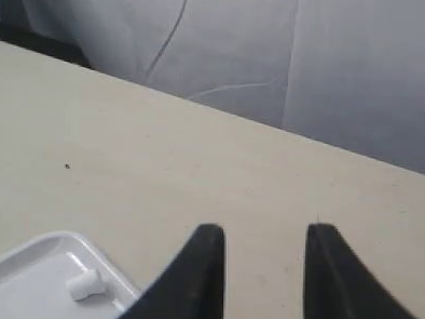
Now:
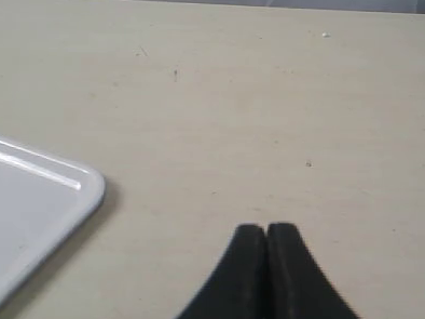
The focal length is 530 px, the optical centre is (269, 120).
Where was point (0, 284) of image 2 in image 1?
out of view
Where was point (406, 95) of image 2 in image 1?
out of view
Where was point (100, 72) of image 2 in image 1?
[278, 245]
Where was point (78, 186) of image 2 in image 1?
out of view
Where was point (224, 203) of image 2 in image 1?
out of view
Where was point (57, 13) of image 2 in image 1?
[250, 145]
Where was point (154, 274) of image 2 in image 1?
out of view
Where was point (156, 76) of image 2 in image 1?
hidden
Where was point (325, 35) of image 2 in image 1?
out of view
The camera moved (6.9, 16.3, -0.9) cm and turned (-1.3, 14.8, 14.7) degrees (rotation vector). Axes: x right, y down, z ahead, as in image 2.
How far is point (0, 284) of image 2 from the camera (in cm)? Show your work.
Same point in image 1: out of view, so can't triangulate
Estimated depth ~ 29.7 cm
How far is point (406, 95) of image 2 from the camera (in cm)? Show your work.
Same point in image 1: out of view, so can't triangulate
Estimated depth ~ 50.3 cm
